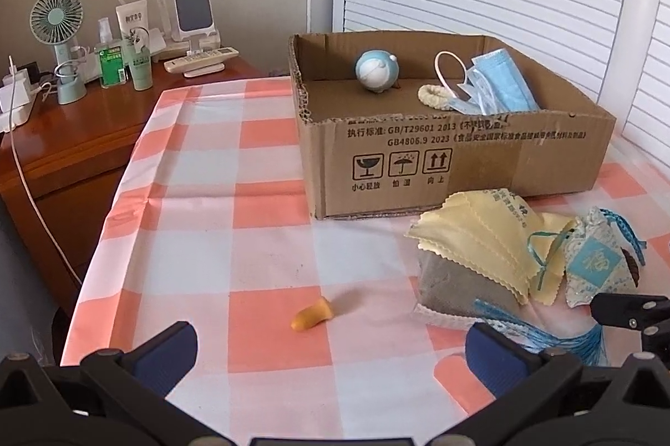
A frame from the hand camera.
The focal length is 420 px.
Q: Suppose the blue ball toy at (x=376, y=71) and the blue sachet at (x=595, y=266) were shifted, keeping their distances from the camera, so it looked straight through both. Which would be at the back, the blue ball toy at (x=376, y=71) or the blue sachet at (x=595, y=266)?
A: the blue ball toy
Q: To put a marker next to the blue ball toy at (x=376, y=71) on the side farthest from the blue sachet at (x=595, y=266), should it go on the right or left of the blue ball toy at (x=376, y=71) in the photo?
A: left
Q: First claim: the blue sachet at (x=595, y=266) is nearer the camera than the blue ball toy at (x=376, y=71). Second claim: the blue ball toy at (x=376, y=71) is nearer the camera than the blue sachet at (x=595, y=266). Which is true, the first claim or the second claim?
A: the first claim
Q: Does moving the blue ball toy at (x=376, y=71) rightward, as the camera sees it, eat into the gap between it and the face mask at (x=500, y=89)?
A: yes
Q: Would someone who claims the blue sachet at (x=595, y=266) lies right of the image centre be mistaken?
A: no
